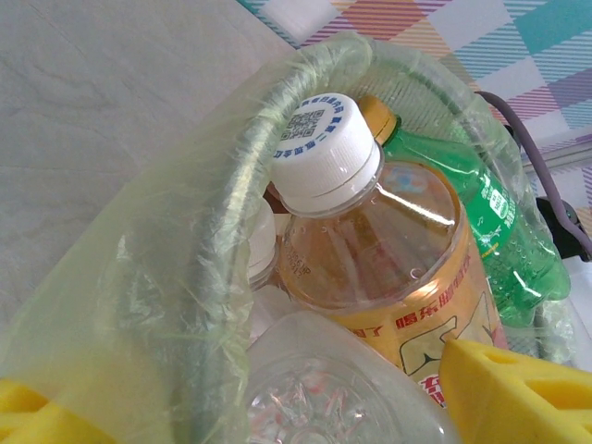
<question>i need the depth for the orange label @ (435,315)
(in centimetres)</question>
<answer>12.4 centimetres</answer>
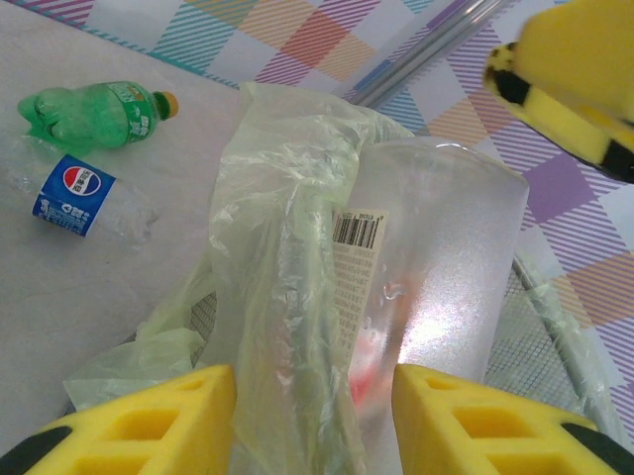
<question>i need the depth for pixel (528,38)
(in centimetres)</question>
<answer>10.9 centimetres</answer>
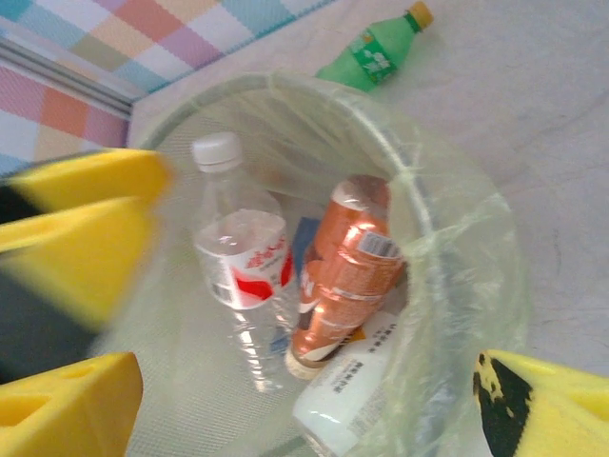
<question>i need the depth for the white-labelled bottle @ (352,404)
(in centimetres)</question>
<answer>23.0 centimetres</answer>
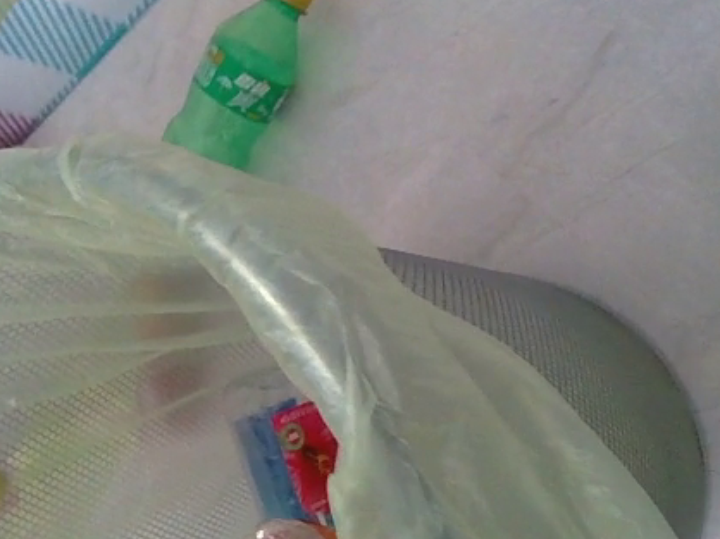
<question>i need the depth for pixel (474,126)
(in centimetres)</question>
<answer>41.3 centimetres</answer>
